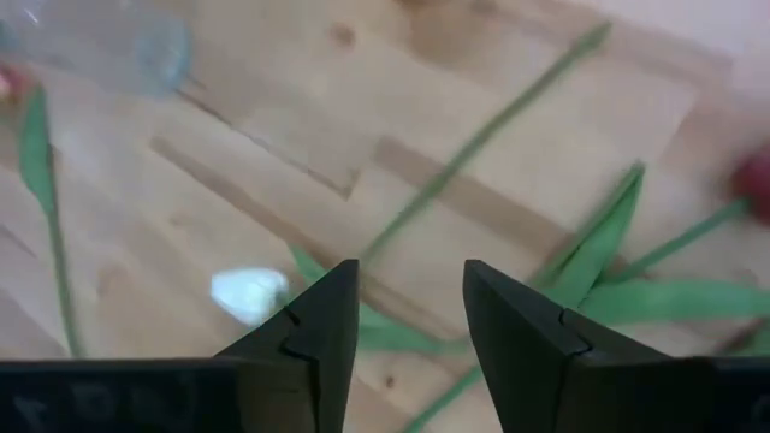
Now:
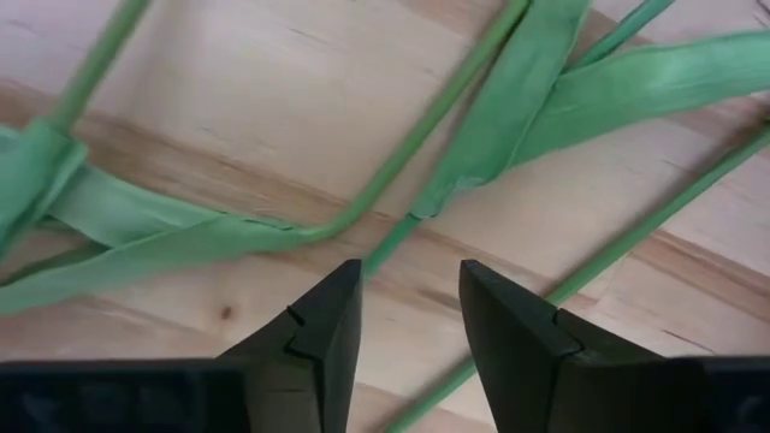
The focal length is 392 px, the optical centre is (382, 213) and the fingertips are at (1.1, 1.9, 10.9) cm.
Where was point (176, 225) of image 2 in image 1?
[379, 326]
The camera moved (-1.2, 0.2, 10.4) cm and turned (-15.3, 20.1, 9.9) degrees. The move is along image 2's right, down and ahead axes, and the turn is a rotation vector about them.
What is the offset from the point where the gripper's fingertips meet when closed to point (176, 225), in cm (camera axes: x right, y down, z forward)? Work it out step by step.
In image 1: (379, 326)
Lens distortion: small
Corrected for the turn = (379, 326) rotated by (15.3, -20.1, -9.9) degrees = (250, 232)
Shift in x = 250 − 176 = 74 px
Pixels from centre = 250 − 382 = -132 px
Depth = (focal length × move right − pixels from centre × move ahead) / shift = (392 × (-1.2) − (-132) × 10.4) / 74 = (-470.4 − (-1372.8)) / 74 = 902.4 / 74 = 12.2 cm
Right of the camera = (x − centre x) × depth / focal length = (176 − 382) × 12.2 / 392 = -6.4 cm
Down from the camera = (y − centre y) × depth / focal length = (225 − 213) × 12.2 / 392 = 0.4 cm
Offset = (right, down, depth) − fingertips = (-6.4, 0.4, 12.2) − (1.1, 1.9, 10.9) = (-7.5, -1.5, 1.3) cm
Is that point where the fingertips would close? no
